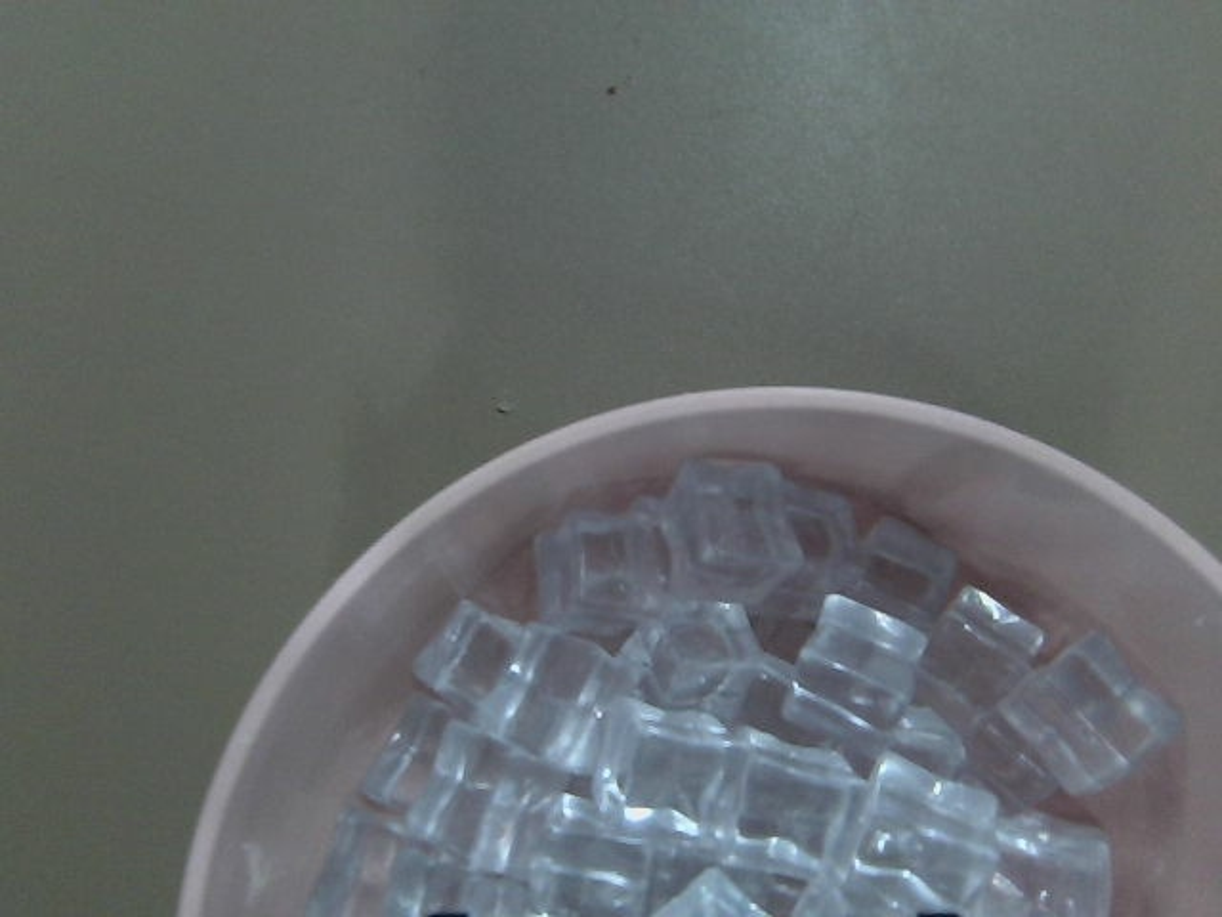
The ice at pixel [732, 539] — how wide is it in reality (centimeters)?
=> 2.8cm.
